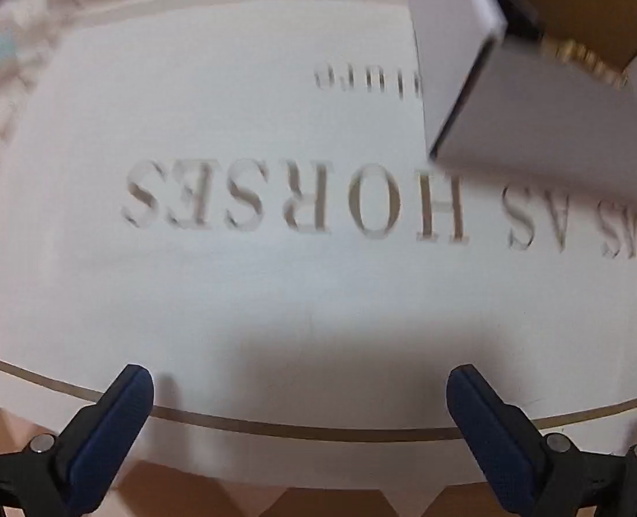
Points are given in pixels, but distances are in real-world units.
[INFO] the point at (57, 358) ↔ the point at (594, 297) distance: 24.2 cm
[INFO] which nearer the point at (422, 81) vs the point at (57, 358): The point at (57, 358)
[INFO] the point at (542, 141) or the point at (276, 107) nearer camera: The point at (542, 141)
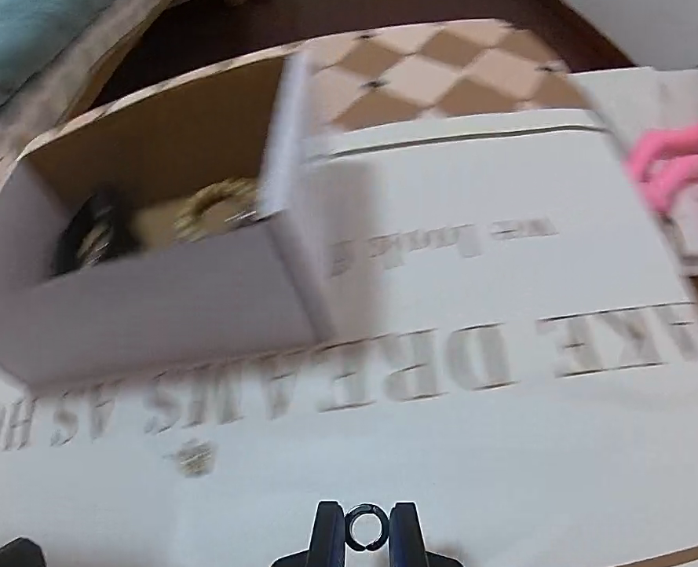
[INFO] the point at (93, 283) ↔ the point at (214, 414) distance: 7.2 cm
[INFO] which nearer the point at (93, 283) vs the point at (370, 58): The point at (93, 283)
[INFO] the point at (195, 11) or the point at (166, 294) nearer camera: The point at (166, 294)
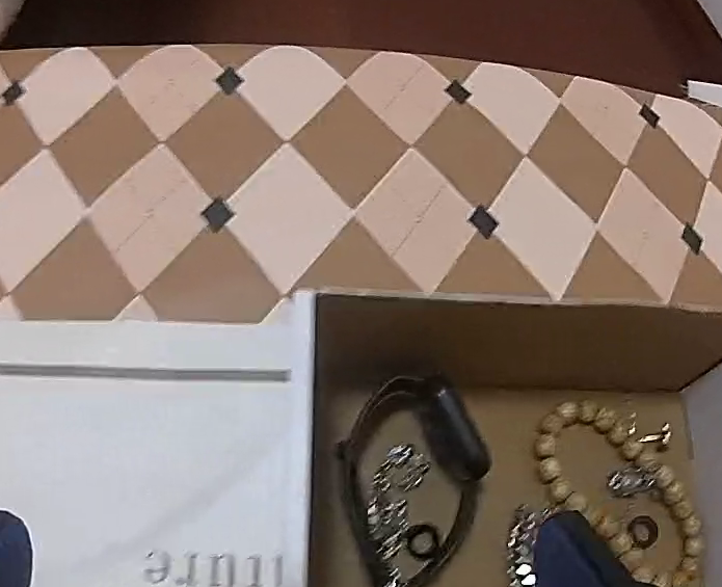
[INFO] the point at (543, 94) ↔ the point at (626, 295) distance: 12.6 cm
[INFO] which nearer the point at (111, 165) vs the point at (133, 538): The point at (133, 538)
[INFO] the point at (348, 307) or the point at (543, 94) nearer camera: The point at (348, 307)
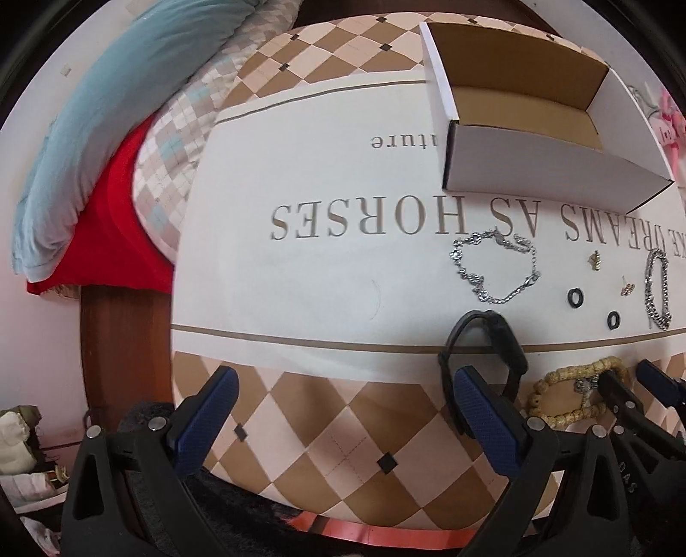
[INFO] the point at (182, 348) ↔ the point at (388, 156) distance: 24.1 cm
[INFO] which nearer the point at (182, 348) vs the point at (423, 408): The point at (423, 408)
[INFO] the point at (359, 304) or the point at (459, 122) nearer camera: The point at (459, 122)
